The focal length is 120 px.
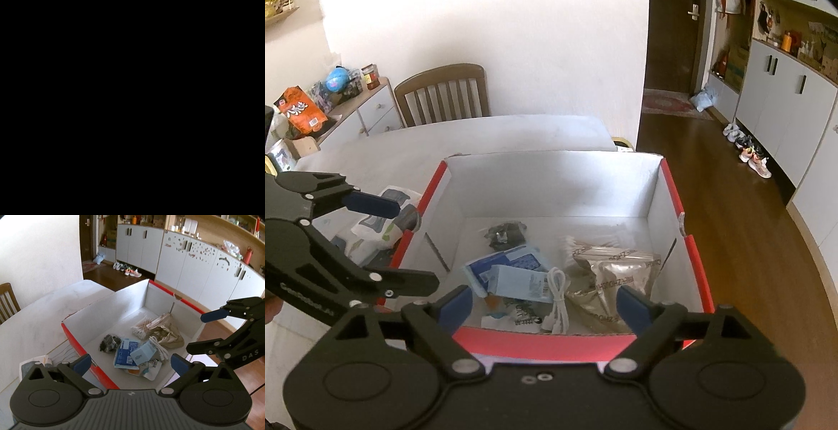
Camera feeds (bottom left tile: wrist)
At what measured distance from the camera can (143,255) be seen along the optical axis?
185.3 cm

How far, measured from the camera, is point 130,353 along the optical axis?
0.264 meters

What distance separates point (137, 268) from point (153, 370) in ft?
7.249

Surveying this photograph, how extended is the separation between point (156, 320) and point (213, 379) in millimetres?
256

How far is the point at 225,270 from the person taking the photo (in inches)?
44.20

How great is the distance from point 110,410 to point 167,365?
0.840 feet

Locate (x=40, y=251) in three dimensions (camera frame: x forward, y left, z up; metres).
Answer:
(0.687, 0.751, 0.608)

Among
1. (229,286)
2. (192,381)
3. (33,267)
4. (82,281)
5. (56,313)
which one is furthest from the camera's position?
(229,286)

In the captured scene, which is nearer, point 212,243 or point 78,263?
point 78,263

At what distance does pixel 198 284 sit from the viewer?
151.3 centimetres

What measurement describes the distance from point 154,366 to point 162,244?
6.137 ft

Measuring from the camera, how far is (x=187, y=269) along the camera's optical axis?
151.2cm

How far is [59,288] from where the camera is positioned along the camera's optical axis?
104.4cm

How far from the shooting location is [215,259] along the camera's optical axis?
1144 mm

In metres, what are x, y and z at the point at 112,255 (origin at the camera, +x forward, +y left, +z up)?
(2.320, 0.391, 1.461)

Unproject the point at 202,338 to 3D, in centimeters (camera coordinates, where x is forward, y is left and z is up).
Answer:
(133.7, -88.3, -16.4)

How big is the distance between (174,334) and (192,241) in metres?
1.631

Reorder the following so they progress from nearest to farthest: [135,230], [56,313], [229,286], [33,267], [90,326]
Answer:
[90,326]
[56,313]
[33,267]
[229,286]
[135,230]

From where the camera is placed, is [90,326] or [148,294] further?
[148,294]

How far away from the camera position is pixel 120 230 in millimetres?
1820

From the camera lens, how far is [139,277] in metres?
2.112

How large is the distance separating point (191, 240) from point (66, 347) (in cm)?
179.8

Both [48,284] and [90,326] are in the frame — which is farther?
[48,284]
